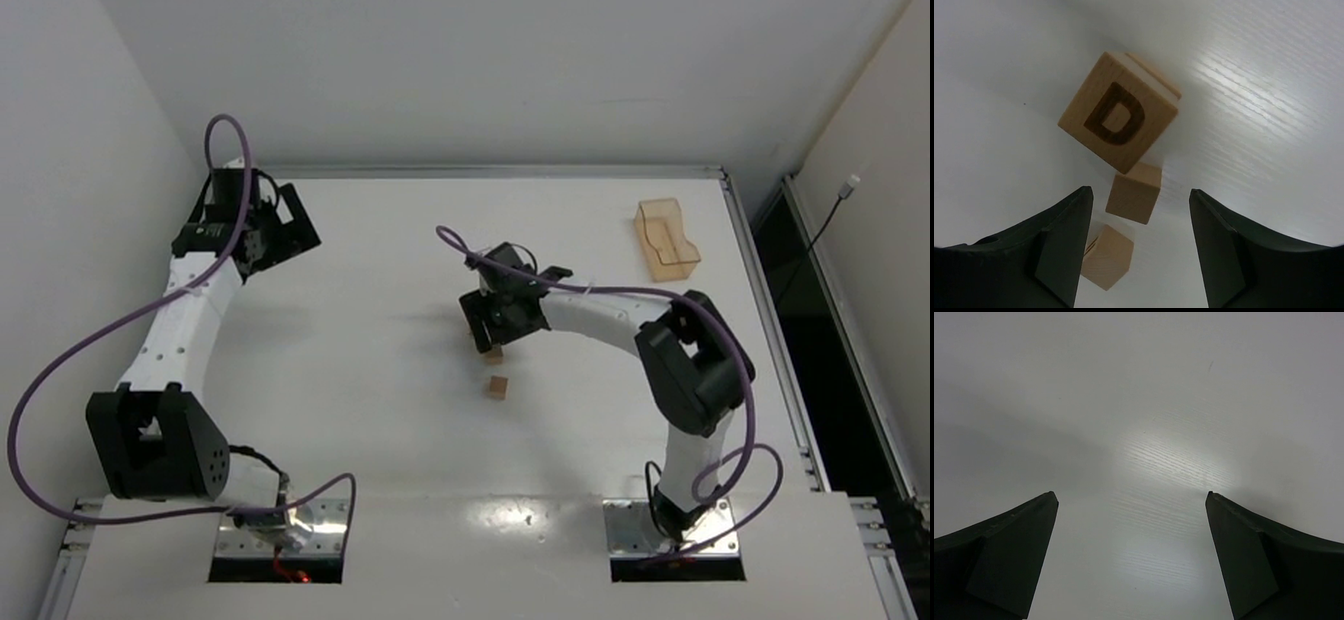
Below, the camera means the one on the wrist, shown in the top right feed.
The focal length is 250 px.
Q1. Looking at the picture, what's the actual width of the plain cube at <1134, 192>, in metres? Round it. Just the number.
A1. 0.03

